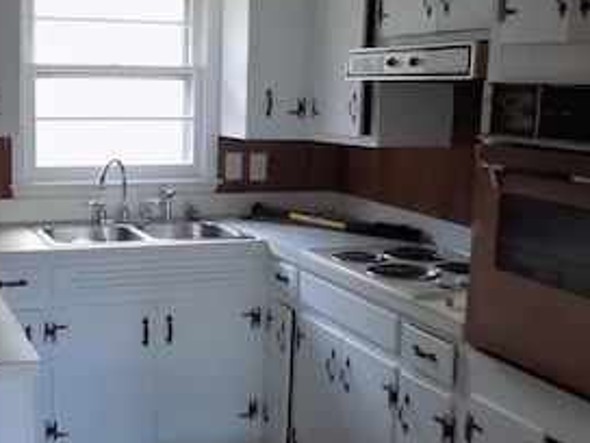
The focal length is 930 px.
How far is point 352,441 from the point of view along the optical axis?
315 cm

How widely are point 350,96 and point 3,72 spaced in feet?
4.37

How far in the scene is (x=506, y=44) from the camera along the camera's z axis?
240 centimetres

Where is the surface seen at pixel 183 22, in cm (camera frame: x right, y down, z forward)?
(-50, -88, 411)

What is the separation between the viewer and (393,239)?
3782 mm

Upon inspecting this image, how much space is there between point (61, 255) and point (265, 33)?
4.24 feet

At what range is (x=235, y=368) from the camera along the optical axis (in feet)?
12.2

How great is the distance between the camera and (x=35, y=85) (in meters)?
3.81

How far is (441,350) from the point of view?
105 inches

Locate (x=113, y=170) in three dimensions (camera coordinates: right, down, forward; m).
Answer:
(-0.78, -0.22, 3.94)

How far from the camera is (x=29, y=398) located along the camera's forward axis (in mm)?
2029

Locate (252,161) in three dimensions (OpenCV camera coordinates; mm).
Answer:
(-197, -269, 4229)

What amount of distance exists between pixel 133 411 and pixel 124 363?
0.65 ft

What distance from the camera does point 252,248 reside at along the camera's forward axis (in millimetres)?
3699

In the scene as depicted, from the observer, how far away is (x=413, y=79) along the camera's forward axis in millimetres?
2973

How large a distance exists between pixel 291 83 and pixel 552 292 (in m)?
2.02

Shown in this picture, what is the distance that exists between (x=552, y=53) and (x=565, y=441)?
904 mm

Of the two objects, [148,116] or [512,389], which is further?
[148,116]

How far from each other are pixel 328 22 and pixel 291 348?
1325 millimetres

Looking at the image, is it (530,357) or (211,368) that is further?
(211,368)
